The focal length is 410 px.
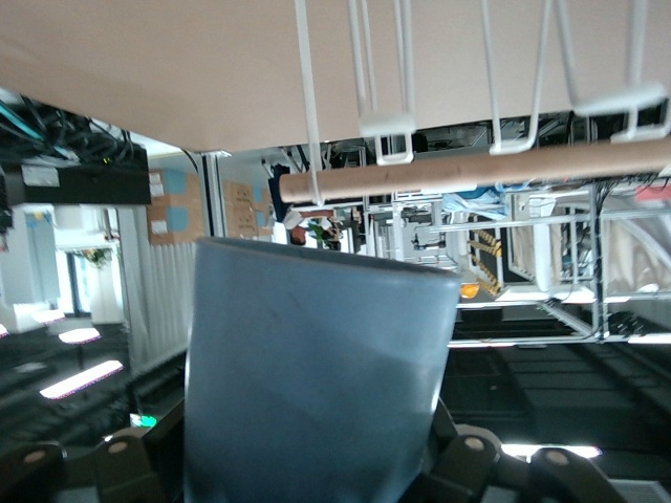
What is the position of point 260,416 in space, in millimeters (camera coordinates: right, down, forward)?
(-19, 40, 100)

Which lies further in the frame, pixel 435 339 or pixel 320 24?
pixel 320 24

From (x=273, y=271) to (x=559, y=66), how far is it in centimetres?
60.7

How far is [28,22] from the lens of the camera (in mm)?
344

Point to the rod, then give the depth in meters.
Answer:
[492,170], 0.179 meters

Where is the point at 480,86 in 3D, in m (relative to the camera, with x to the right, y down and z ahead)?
(0.212, -0.253, 0.603)

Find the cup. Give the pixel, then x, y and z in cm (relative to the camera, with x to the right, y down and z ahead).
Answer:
[315,367], at (-0.6, 2.6, 9.7)

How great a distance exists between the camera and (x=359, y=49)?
422 mm

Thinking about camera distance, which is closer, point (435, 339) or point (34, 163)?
point (435, 339)

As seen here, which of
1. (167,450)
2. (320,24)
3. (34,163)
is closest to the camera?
(167,450)

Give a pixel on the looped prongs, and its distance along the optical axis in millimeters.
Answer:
[384, 125], 221 millimeters

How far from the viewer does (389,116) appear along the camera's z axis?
0.218m

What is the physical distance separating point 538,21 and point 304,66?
249 mm

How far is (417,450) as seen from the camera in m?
0.112

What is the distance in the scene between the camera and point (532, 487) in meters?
0.100

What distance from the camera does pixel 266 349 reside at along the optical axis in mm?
97

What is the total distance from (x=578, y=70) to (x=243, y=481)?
26.44 inches

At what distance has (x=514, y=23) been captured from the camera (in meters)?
0.415

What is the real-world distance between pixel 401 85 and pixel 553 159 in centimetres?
43.3

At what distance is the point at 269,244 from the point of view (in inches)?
4.01
